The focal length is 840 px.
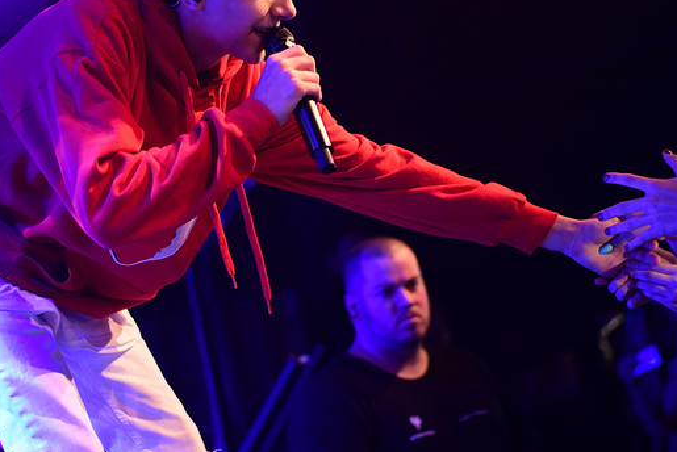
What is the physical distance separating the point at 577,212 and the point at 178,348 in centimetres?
180

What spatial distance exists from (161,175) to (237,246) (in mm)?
2298

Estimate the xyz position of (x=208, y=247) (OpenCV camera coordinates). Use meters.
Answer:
(-0.55, 0.09, 3.56)

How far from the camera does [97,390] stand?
1817mm

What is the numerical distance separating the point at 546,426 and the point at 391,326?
107 centimetres

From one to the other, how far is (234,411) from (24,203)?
217 cm

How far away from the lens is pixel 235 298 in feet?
12.2

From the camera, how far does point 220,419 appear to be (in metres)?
3.56

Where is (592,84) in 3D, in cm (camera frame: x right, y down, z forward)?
(108, -60, 357)

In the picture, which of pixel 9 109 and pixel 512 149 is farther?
pixel 512 149

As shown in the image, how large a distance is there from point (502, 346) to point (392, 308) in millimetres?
979

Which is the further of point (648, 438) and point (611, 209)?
point (648, 438)

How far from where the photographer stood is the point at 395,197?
208 cm

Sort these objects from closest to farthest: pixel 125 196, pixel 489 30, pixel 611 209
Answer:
1. pixel 125 196
2. pixel 611 209
3. pixel 489 30

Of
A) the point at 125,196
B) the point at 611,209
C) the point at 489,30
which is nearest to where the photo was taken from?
the point at 125,196

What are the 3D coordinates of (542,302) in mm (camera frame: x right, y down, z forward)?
(926, 348, 3860)

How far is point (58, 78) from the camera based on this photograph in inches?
58.8

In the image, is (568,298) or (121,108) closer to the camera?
(121,108)

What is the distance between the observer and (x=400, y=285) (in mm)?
3178

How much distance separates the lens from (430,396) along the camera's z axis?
308cm

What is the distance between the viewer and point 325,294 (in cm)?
383

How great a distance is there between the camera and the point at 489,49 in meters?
3.63

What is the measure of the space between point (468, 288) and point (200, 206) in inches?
102
